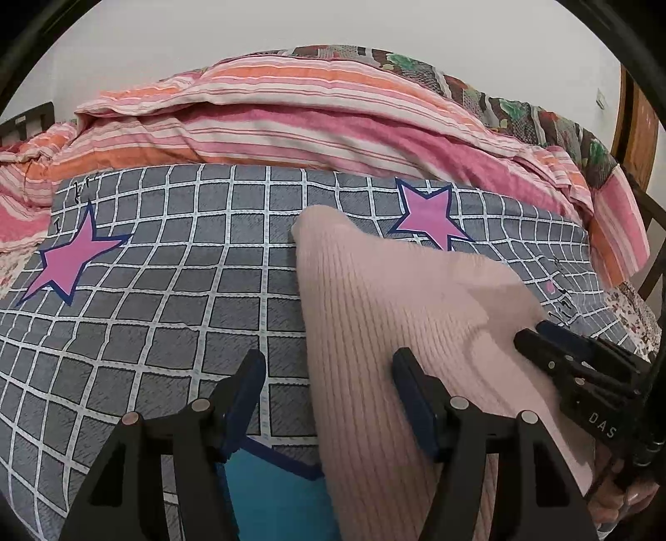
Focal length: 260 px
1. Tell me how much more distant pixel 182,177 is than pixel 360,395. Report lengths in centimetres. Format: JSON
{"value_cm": 14}
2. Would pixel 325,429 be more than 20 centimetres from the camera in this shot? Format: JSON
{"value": false}
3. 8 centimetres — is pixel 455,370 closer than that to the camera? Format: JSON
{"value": false}
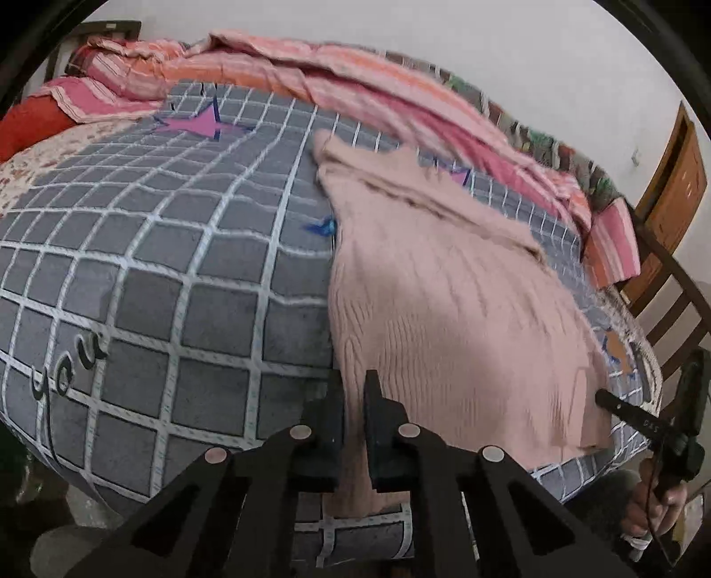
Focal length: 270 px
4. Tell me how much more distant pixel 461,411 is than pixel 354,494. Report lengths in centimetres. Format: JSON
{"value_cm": 3}
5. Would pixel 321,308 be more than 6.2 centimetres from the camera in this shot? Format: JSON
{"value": true}
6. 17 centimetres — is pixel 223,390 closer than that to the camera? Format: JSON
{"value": true}
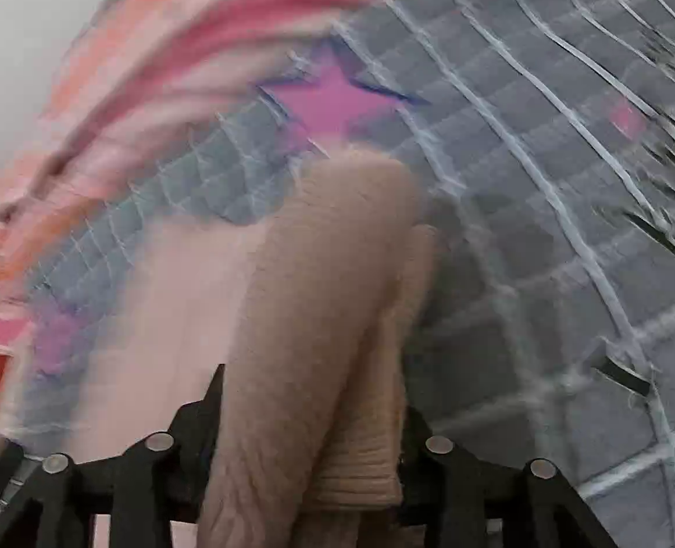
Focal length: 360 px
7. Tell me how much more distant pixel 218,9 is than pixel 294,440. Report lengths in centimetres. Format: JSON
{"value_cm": 16}
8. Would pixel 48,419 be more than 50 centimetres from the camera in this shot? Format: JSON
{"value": false}
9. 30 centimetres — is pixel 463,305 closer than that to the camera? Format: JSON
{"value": true}
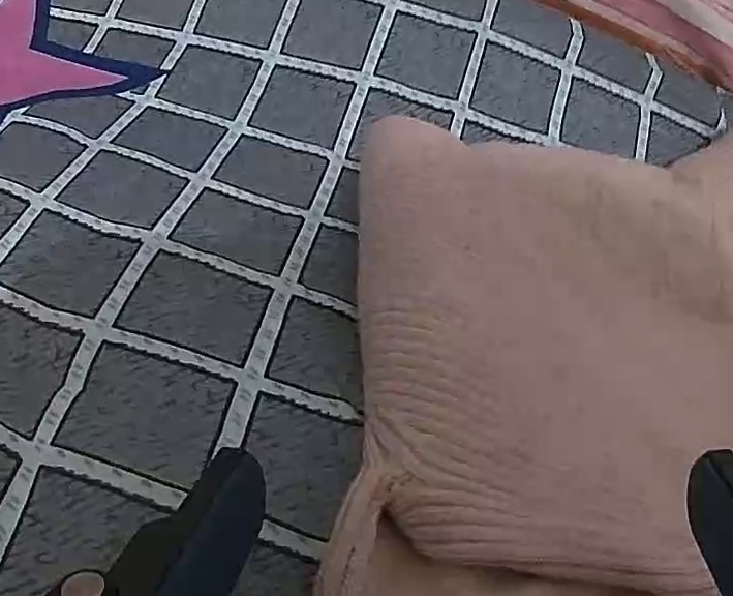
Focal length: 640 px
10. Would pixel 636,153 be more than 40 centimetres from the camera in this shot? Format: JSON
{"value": false}
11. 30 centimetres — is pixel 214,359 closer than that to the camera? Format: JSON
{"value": true}
